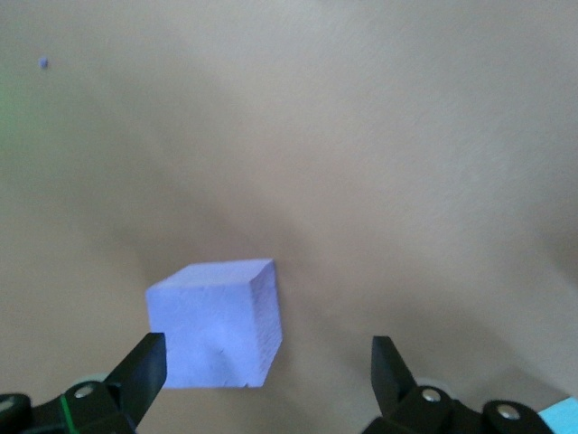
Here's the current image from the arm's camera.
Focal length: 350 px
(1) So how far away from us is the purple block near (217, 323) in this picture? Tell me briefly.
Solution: Measured from the camera, the purple block near (217, 323) is 0.188 m away.
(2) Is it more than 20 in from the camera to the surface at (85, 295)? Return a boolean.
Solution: false
